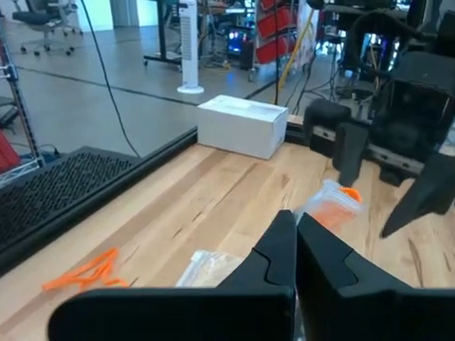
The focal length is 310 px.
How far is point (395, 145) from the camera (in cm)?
27.3
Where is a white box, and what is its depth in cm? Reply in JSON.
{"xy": [240, 123], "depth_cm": 58.4}
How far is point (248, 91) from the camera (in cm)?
353.9
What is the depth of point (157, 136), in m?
2.433
